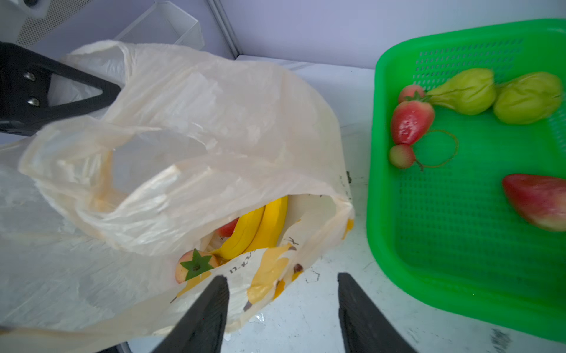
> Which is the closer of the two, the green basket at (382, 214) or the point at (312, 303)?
The green basket at (382, 214)
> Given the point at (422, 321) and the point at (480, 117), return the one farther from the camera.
The point at (480, 117)
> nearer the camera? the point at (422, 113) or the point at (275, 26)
The point at (422, 113)
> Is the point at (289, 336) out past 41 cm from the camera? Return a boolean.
False
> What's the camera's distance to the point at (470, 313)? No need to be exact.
Approximately 17 cm
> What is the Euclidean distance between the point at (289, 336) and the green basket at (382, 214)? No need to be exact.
Approximately 21 cm
